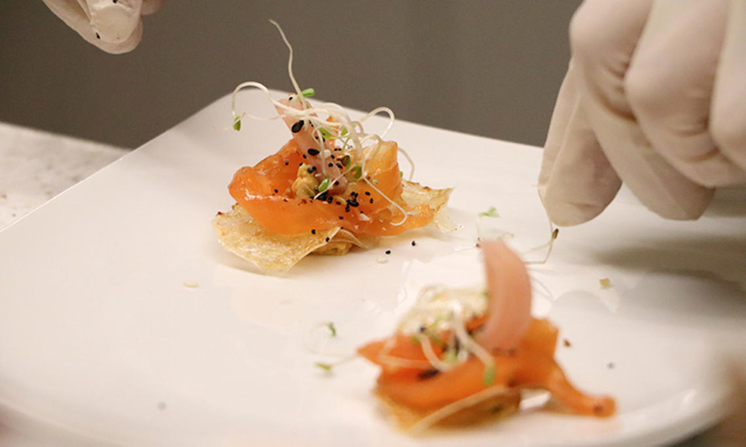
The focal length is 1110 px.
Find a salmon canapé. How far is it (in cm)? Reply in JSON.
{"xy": [474, 353], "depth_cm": 23.5}
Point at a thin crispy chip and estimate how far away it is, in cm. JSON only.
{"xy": [309, 243], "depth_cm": 30.9}
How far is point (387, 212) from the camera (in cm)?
32.2
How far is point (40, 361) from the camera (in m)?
0.258
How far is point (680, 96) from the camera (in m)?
0.252
